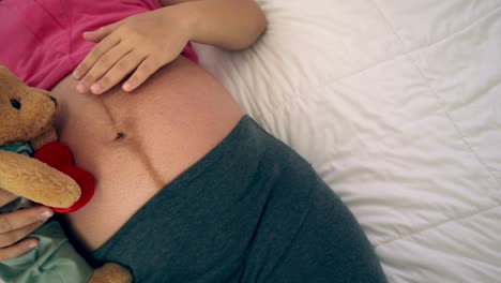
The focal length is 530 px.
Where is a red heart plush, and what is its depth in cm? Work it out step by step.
Position in the image: (67, 167)
Edge pixels: (48, 144), (88, 202)
Apparent size = sqrt((88 - 48)^2 + (202 - 144)^2) = 70 px
Physical size: about 9.0 cm
Distance from the camera = focal length * physical size / apparent size = 530 * 9.0 / 70 = 68.1 cm
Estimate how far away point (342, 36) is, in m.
0.85
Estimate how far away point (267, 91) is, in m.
0.91
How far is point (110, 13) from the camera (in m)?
0.86
